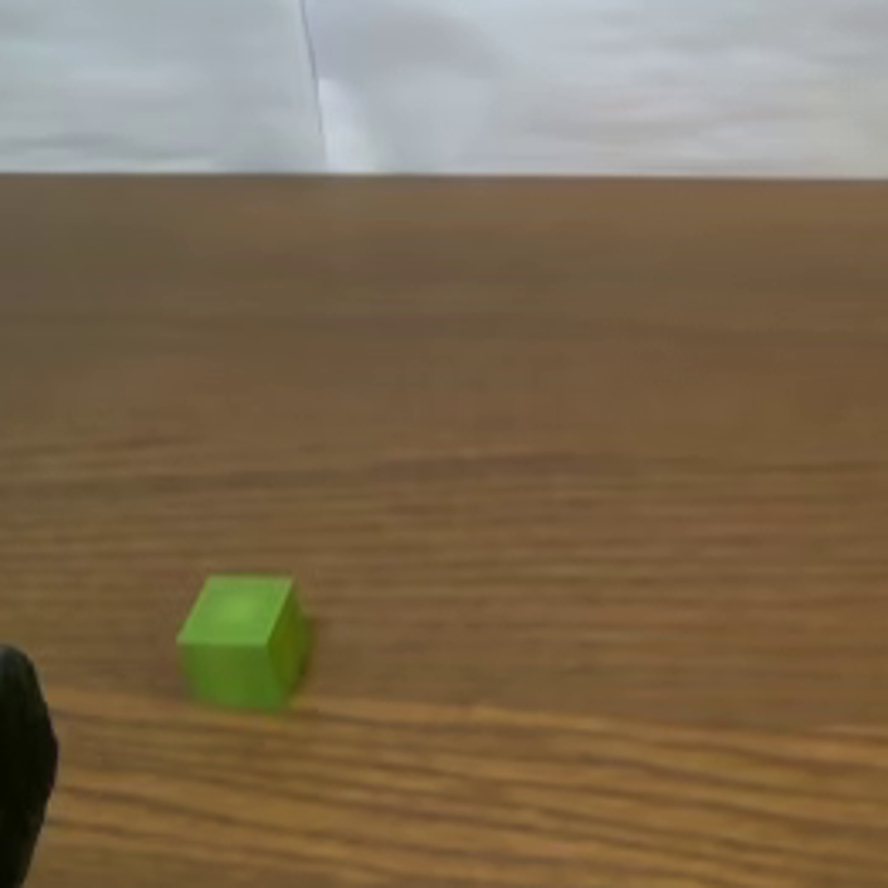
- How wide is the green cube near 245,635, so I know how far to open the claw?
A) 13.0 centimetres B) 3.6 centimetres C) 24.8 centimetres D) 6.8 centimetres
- B
